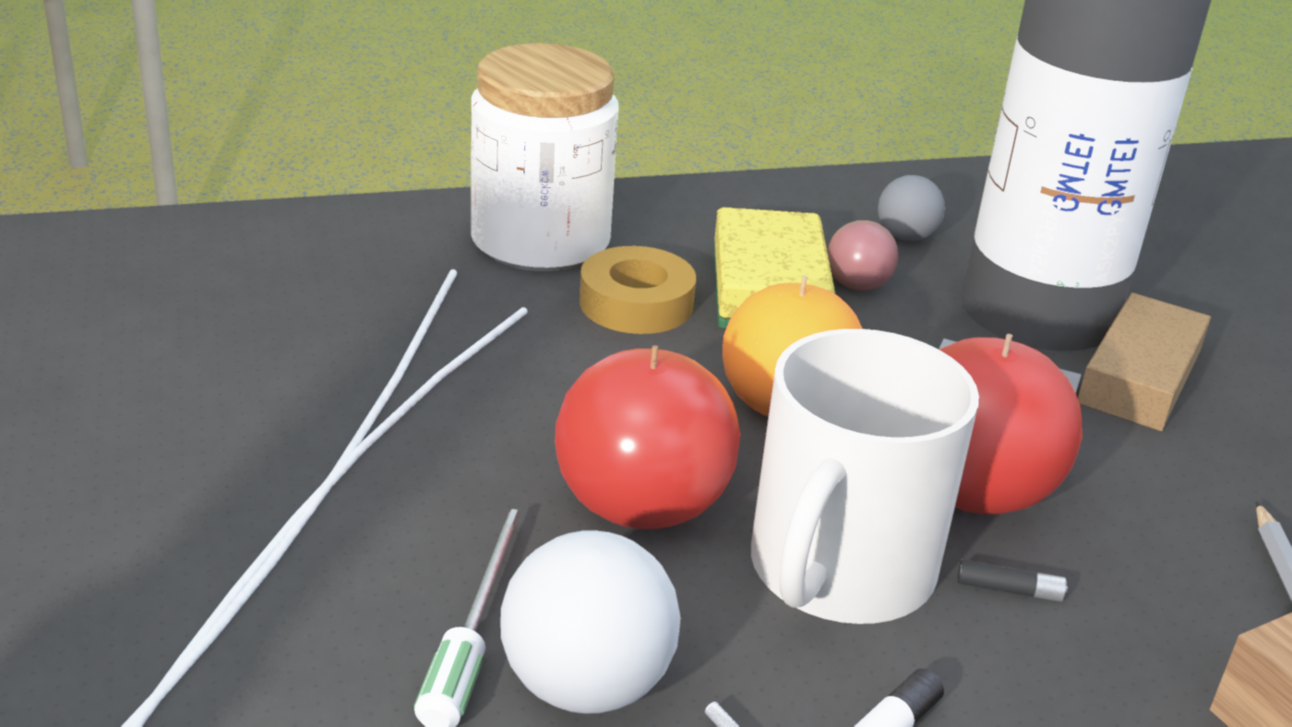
- distance from the box at 1143,361 to the jar at 543,156: 0.331 m
- the jar at 543,156 observed depth: 0.784 m
- pixel 77,326–the ball at 911,208 distance: 0.469 m
- closer to camera (pixel 77,326 vs the ball at 911,208): pixel 77,326
- the box at 1143,361 depth: 0.747 m
- pixel 538,249 z distance from camera: 0.815 m
